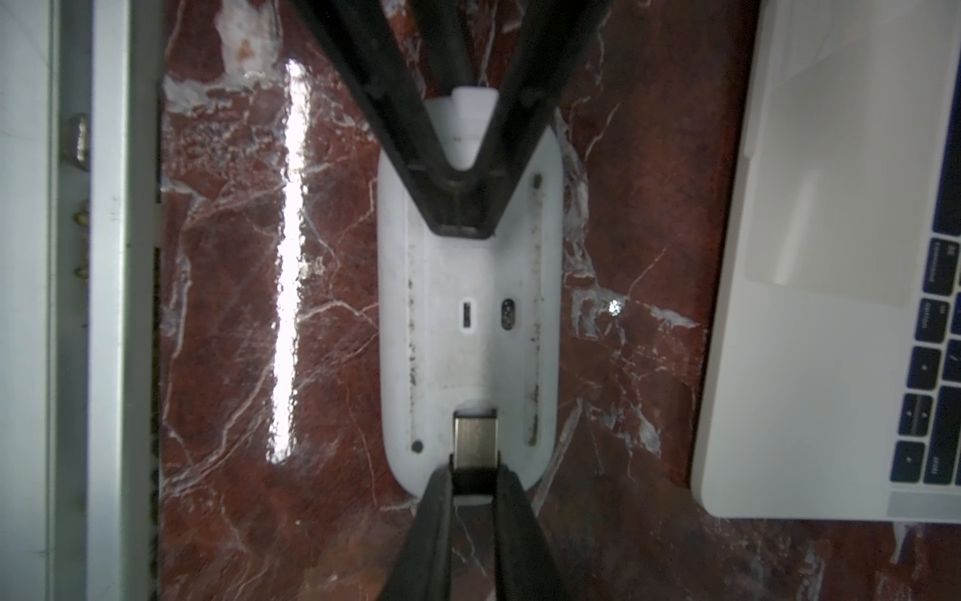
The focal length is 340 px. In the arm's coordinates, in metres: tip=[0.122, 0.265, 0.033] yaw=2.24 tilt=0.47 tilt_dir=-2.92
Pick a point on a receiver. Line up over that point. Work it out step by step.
Receiver: pixel (475, 442)
Spot straight below the gripper: (474, 487)
Gap right in the picture ≈ -0.001 m
Gap up in the picture ≈ 0.013 m
Picture right, in the arm's axes = (cos(yaw), sin(yaw)) = (cos(2.24), sin(2.24)) = (-0.620, 0.784)
Picture up, in the arm's axes = (-sin(yaw), cos(yaw)) = (-0.784, -0.620)
Move = gap right × picture right + gap up × picture up = -0.001 × (-0.620, 0.784) + 0.013 × (-0.784, -0.620) = (-0.010, -0.009) m
New position = tip + move = (0.122, 0.265) + (-0.010, -0.009) = (0.112, 0.256) m
Distance to move = √((-0.010)² + (-0.009)²) = 0.013 m
Lined up already (within 0.02 m)? 0.013 < 0.02, so yes
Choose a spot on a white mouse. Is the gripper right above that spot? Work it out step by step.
White mouse: pixel (468, 323)
Spot straight below the gripper: (474, 487)
Gap right in the picture ≈ -0.003 m
Gap up in the picture ≈ 0.043 m
Picture right, in the arm's axes = (cos(yaw), sin(yaw)) = (cos(2.24), sin(2.24)) = (-0.620, 0.784)
Picture up, in the arm's axes = (-sin(yaw), cos(yaw)) = (-0.784, -0.620)
Move = gap right × picture right + gap up × picture up = -0.003 × (-0.620, 0.784) + 0.043 × (-0.784, -0.620) = (-0.032, -0.029) m
New position = tip + move = (0.122, 0.265) + (-0.032, -0.029) = (0.090, 0.236) m
Distance to move = √((-0.032)² + (-0.029)²) = 0.043 m
Lined up (within 0.02 m)? 0.043 ≥ 0.02, so no
